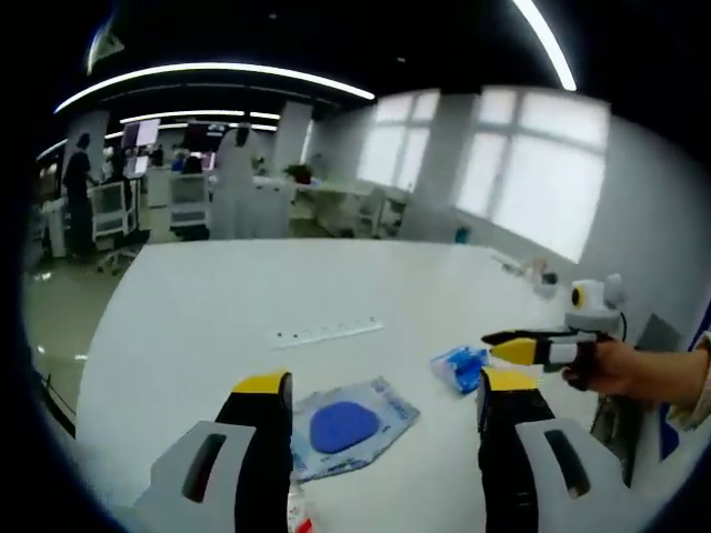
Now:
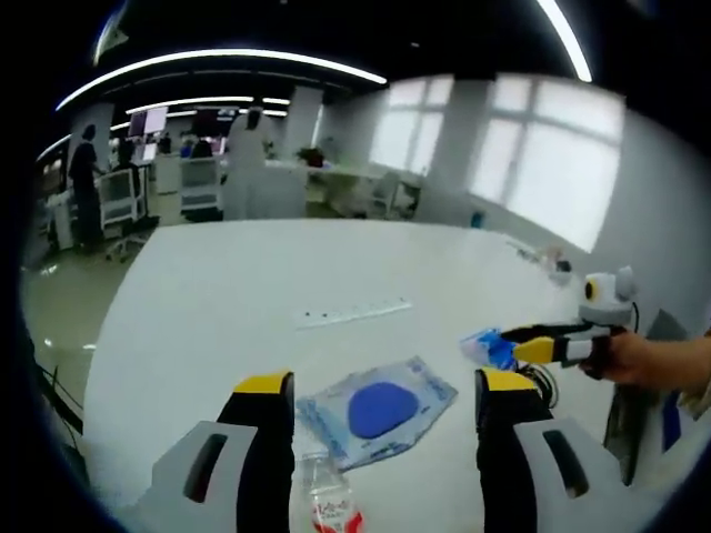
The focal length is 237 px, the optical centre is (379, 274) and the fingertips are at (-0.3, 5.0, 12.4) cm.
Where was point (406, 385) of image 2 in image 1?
[368, 405]
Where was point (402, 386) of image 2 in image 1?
[365, 406]
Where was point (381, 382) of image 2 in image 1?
[344, 401]
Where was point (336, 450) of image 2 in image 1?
[295, 462]
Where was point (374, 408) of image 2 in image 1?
[336, 425]
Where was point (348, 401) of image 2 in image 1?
[310, 418]
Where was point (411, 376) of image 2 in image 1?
[374, 396]
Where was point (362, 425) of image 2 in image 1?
[323, 441]
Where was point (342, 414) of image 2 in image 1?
[305, 430]
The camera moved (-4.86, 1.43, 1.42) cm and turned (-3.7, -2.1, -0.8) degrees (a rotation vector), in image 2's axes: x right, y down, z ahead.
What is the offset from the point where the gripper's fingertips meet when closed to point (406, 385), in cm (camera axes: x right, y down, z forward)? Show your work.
In image 1: (368, 405)
Lens distortion: too large to triangulate
Depth ≈ 33.4 cm
Right of the camera ≈ 4.1 cm
Down from the camera ≈ 17.2 cm
From the fingertips = (right, down, depth) - fingertips = (4.1, 17.2, 33.4) - (-0.3, 5.0, 12.4) = (4.4, 12.2, 21.0) cm
Between the fingers? no
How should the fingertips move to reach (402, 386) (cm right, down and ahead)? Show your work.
In image 1: (365, 406)
Lens distortion: too large to triangulate
Depth ≈ 33.0 cm
Right of the camera ≈ 3.6 cm
Down from the camera ≈ 17.2 cm
From the fingertips = (right, down, depth) - fingertips = (3.6, 17.2, 33.0) - (-0.3, 5.0, 12.4) = (3.9, 12.2, 20.6) cm
Between the fingers? no
